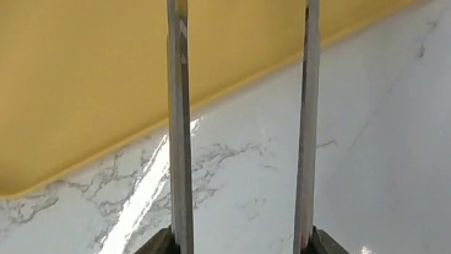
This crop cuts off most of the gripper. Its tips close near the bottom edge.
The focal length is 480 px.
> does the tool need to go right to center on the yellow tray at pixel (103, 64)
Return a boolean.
False
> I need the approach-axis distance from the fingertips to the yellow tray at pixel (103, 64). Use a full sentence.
The approach depth from the fingertips to the yellow tray at pixel (103, 64) is about 5.4 in.
